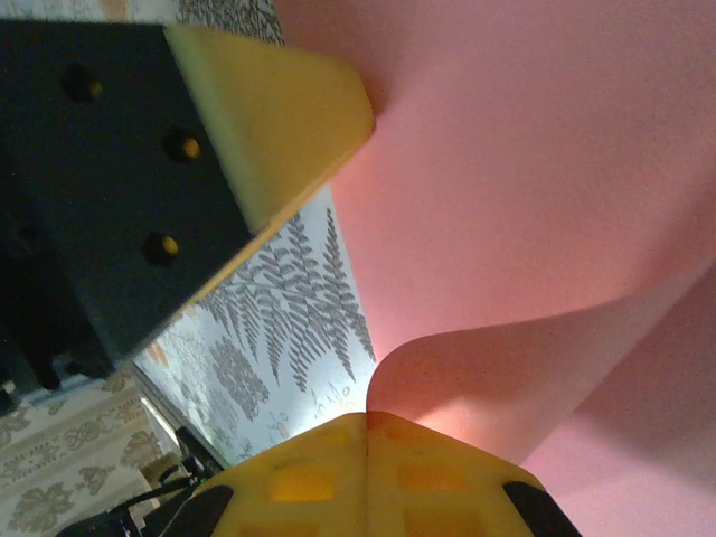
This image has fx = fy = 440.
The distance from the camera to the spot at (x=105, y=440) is 60.9 cm.
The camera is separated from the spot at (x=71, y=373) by 8.2 cm.
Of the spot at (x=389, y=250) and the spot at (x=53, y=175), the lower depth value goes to the spot at (x=53, y=175).
